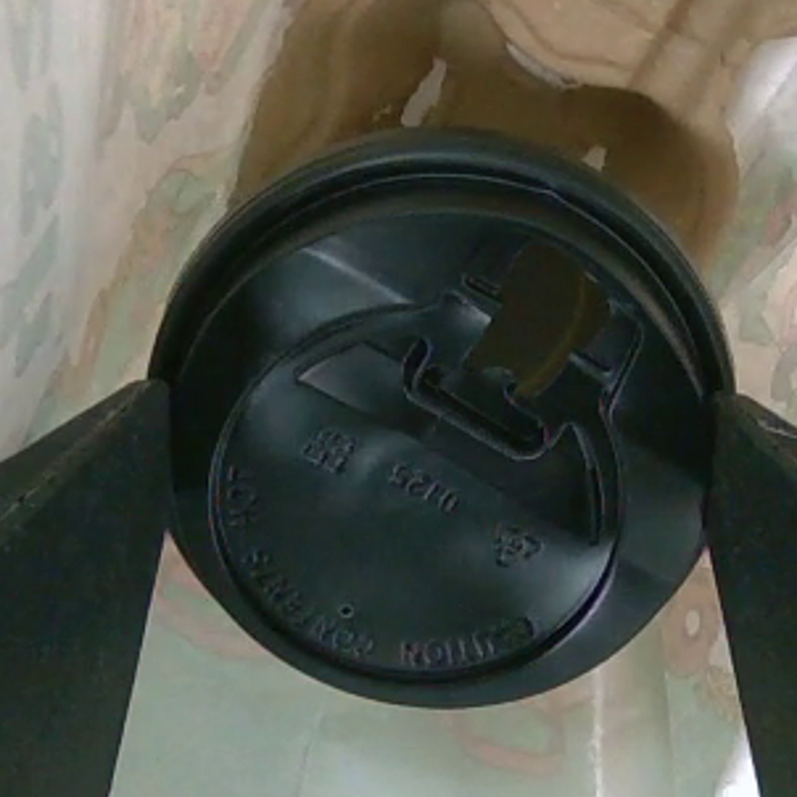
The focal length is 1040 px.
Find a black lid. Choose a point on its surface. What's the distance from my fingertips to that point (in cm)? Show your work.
Where the fingertips would meet: pixel (436, 409), depth ≈ 14.9 cm
Black lid: pixel (442, 360), depth ≈ 14.0 cm
Forward = object depth - fingertip depth = 14.0 - 14.9 = -0.9 cm
Right of the fingertips ≈ 0.1 cm
Down from the fingertips ≈ -0.8 cm
Total distance = √(forward² + right² + down²) = √((-0.9)² + 0.1² + (-0.8)²) = 1.2 cm
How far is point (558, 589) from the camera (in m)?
0.15
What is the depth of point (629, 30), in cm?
19.1
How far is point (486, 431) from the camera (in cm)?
14.2
